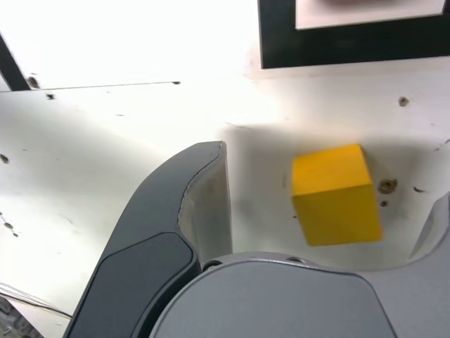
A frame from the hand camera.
**Question:** Length of the yellow cube at 337,195 (longest side)? (in centimetres) Roughly is fine. Answer in JSON.
**Answer:** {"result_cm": 5}

**Question:** Can you tell how far the yellow cube at 337,195 is from the camera? (in centimetres) Roughly is fine. Answer in JSON.
**Answer:** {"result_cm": 14}

**Question:** For a two-finger grasp, how wide is the yellow cube at 337,195? (in centimetres) Roughly is fine. Answer in JSON.
**Answer:** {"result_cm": 4}

